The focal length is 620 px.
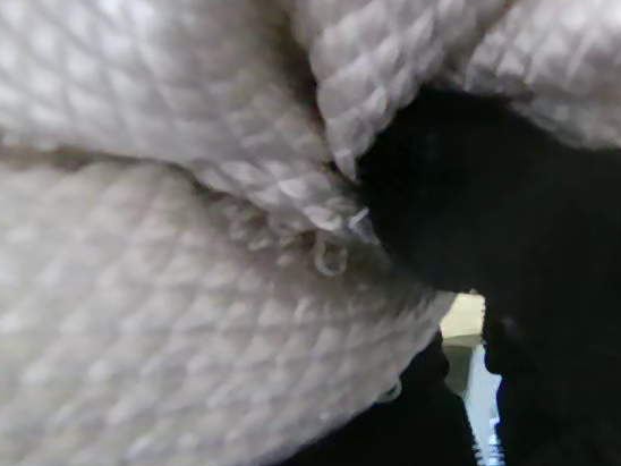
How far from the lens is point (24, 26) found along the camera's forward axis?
0.063 m

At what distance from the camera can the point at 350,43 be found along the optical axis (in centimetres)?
7.0

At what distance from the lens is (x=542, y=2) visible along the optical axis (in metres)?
0.066

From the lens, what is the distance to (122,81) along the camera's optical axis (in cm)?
6.6

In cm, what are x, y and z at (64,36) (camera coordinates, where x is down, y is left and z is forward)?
(-1.9, 2.4, 6.3)

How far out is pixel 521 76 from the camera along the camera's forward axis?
71 millimetres

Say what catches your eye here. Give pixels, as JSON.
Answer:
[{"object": "fabric", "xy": [20, 184]}]

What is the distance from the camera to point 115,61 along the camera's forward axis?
0.213 feet

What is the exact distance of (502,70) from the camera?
0.072 metres

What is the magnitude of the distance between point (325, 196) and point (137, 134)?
2.4 centimetres

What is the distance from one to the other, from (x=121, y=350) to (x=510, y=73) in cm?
5.3

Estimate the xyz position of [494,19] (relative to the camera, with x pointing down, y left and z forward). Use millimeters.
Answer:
(-25, -22, 70)

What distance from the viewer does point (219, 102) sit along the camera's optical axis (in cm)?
7.0

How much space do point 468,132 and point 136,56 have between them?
38mm
